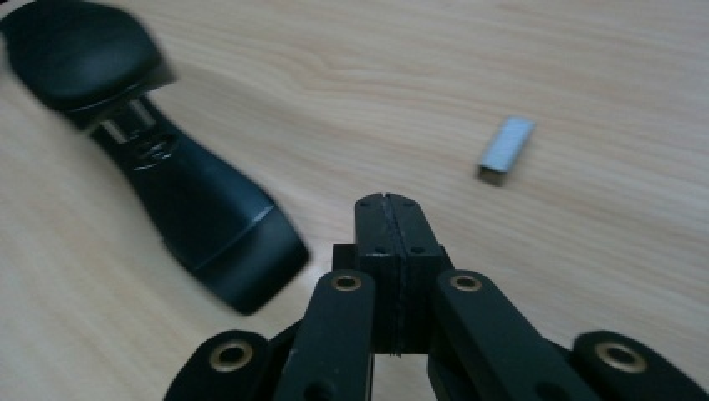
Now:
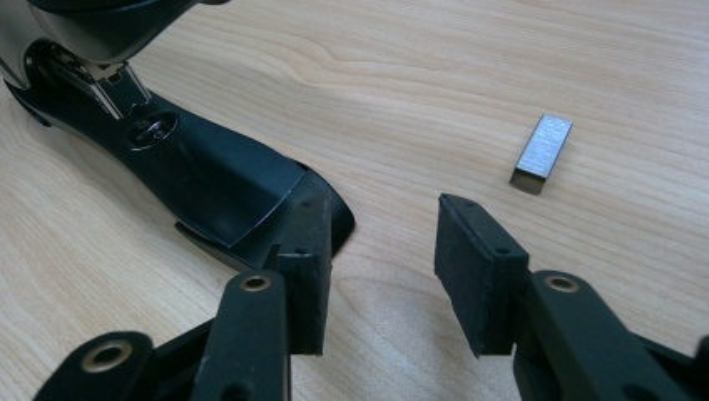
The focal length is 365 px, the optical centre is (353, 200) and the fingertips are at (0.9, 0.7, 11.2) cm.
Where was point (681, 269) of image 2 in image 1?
[615, 248]
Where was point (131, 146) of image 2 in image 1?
[134, 165]
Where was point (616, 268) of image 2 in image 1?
[560, 248]
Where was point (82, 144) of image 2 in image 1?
[100, 157]
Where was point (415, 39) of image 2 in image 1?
[403, 46]
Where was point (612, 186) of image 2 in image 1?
[566, 178]
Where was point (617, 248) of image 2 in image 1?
[564, 232]
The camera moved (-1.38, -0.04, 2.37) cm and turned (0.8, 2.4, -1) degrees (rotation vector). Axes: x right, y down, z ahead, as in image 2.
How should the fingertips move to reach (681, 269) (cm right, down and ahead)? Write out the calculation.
Same point in image 1: (615, 248)
Lens distortion: small
With the camera's turn undone = (615, 248) rotated by (-0.8, -2.4, 1) degrees = (592, 256)
Shift in x = 592 - 681 = -89 px
Pixels from centre = 592 - 353 = 239 px
Depth = (focal length * move right - pixels from centre * move ahead) / shift = (365 * (-1.38) - 239 * 2.37) / (-89) = (-503.7 - 566.43) / (-89) = -1070.13 / (-89) = 12.0 cm
Right of the camera = (x - centre x) * depth / focal length = (681 - 353) * 12.0 / 365 = 10.8 cm
Down from the camera = (y - centre y) * depth / focal length = (269 - 200) * 12.0 / 365 = 2.3 cm
Offset = (right, down, depth) - fingertips = (10.8, 2.3, 12.0) - (0.9, 0.7, 11.2) = (9.9, 1.6, 0.8) cm
Between the fingers? no
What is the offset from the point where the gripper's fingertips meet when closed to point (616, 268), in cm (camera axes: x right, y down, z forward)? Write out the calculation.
Same point in image 1: (560, 248)
Lens distortion: small
With the camera's turn undone = (560, 248) rotated by (-0.8, -2.4, 1) degrees = (540, 255)
Shift in x = 540 - 616 = -76 px
Pixels from centre = 540 - 353 = 187 px
Depth = (focal length * move right - pixels from centre * move ahead) / shift = (365 * (-1.38) - 187 * 2.37) / (-76) = (-503.7 - 443.19) / (-76) = -946.89 / (-76) = 12.5 cm
Right of the camera = (x - centre x) * depth / focal length = (616 - 353) * 12.5 / 365 = 9.0 cm
Down from the camera = (y - centre y) * depth / focal length = (268 - 200) * 12.5 / 365 = 2.3 cm
Offset = (right, down, depth) - fingertips = (9.0, 2.3, 12.5) - (0.9, 0.7, 11.2) = (8.1, 1.6, 1.3) cm
Between the fingers? no
